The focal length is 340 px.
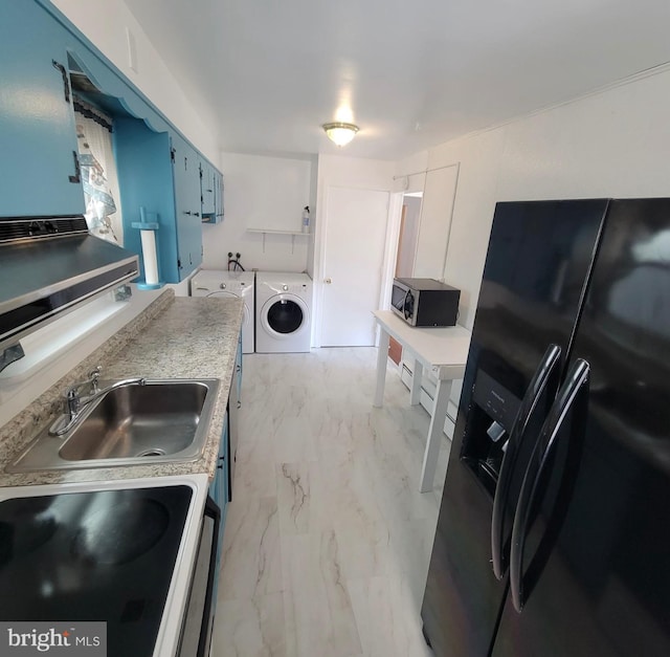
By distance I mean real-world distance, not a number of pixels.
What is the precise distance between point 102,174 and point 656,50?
2.31m

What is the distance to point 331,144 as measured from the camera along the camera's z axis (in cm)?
339

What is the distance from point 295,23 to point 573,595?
1.91 metres

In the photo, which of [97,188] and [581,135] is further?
[581,135]

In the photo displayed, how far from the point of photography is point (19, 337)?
1.82ft

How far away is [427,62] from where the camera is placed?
1505 mm

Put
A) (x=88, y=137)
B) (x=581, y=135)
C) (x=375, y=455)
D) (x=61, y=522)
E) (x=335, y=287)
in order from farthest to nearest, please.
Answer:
(x=335, y=287), (x=375, y=455), (x=581, y=135), (x=88, y=137), (x=61, y=522)

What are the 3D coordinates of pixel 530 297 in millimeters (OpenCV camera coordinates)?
(499, -80, 875)

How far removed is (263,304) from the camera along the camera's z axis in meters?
4.05

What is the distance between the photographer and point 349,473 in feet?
7.80

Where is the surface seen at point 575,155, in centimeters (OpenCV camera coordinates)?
(128, -92, 182)

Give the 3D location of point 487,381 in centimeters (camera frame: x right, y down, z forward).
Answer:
(46, 16, 104)

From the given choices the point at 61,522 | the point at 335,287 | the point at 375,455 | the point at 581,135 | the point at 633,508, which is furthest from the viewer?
the point at 335,287

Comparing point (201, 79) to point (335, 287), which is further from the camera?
point (335, 287)

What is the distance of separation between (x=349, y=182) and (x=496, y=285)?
11.2 ft

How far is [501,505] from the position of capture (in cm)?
83

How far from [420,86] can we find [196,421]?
6.49 feet

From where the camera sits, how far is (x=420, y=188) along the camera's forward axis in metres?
3.52

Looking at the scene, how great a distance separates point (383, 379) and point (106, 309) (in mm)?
2254

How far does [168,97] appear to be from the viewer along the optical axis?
1846mm

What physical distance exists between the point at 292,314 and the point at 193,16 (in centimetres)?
309

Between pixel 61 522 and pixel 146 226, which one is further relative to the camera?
pixel 146 226

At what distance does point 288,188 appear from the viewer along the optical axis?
434 centimetres
